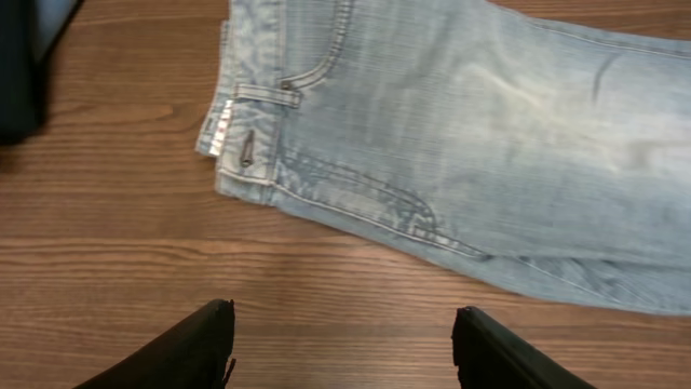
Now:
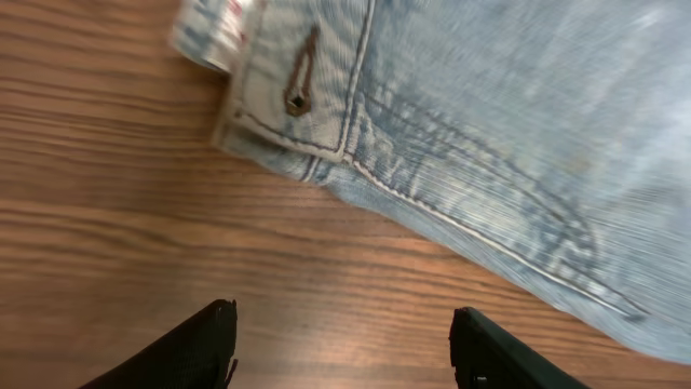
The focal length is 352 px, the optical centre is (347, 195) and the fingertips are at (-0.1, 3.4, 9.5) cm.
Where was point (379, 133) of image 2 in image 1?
[290, 171]
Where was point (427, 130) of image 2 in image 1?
[317, 167]
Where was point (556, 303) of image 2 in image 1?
[427, 257]
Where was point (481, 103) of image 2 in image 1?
[345, 149]
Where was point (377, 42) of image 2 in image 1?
[283, 132]
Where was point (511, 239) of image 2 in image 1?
[376, 215]
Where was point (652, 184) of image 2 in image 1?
[456, 173]
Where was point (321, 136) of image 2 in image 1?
[257, 173]
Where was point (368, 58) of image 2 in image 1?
[280, 139]
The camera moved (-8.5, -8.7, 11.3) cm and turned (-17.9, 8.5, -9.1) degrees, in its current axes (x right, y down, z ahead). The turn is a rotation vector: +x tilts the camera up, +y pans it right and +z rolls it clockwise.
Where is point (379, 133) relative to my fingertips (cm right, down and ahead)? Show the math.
Match in image 1: (290, 171)
Lens distortion: small
Corrected for the turn = (290, 171) rotated by (17.9, -8.5, 9.1) degrees = (242, 37)
Disparity in x = 242 − 379 = -137 px
Pixels from centre = 242 − 347 = -105 px
Depth = (focal length × move right − pixels from centre × move ahead) ÷ disparity = (352 × (-8.5) − (-105) × 11.3) ÷ (-137) = (-2992 − (-1186.5)) ÷ (-137) = -1805.5 ÷ (-137) = 13.2 cm
Right of the camera = (x − centre x) × depth ÷ focal length = (379 − 347) × 13.2 ÷ 352 = 1.2 cm
Down from the camera = (y − centre y) × depth ÷ focal length = (133 − 195) × 13.2 ÷ 352 = -2.3 cm
Offset = (right, down, depth) − fingertips = (1.2, -2.3, 13.2) − (-0.1, 3.4, 9.5) = (1.3, -5.7, 3.7) cm
Would closing now pinch that exact spot? no
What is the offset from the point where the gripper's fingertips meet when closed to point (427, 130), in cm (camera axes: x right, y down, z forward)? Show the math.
Match in image 1: (317, 167)
Lens distortion: small
Corrected for the turn = (317, 167) rotated by (17.9, -8.5, 9.1) degrees = (273, 38)
Disparity in x = 273 − 427 = -154 px
Pixels from centre = 273 − 347 = -74 px
Depth = (focal length × move right − pixels from centre × move ahead) ÷ disparity = (352 × (-8.5) − (-74) × 11.3) ÷ (-154) = (-2992 − (-836.2)) ÷ (-154) = -2155.8 ÷ (-154) = 14.0 cm
Right of the camera = (x − centre x) × depth ÷ focal length = (427 − 347) × 14.0 ÷ 352 = 3.2 cm
Down from the camera = (y − centre y) × depth ÷ focal length = (130 − 195) × 14.0 ÷ 352 = -2.6 cm
Offset = (right, down, depth) − fingertips = (3.2, -2.6, 14.0) − (-0.1, 3.4, 9.5) = (3.3, -6.0, 4.5) cm
Would closing now pinch that exact spot? no
